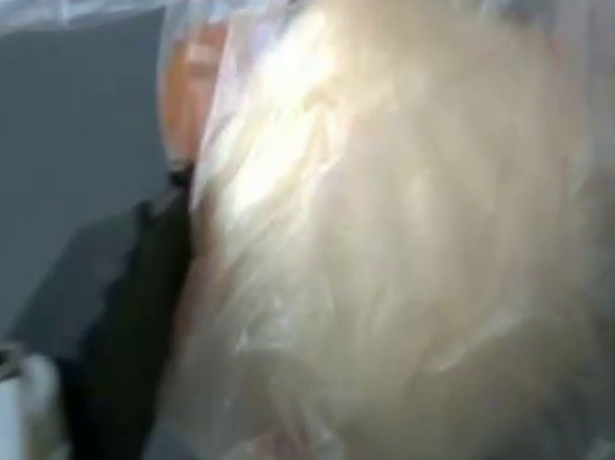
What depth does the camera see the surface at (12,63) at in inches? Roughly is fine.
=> 8
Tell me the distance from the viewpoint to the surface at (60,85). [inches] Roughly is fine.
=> 7
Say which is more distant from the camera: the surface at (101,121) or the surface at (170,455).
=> surface at (101,121)
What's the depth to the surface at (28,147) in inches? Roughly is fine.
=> 7
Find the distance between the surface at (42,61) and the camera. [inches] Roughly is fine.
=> 8
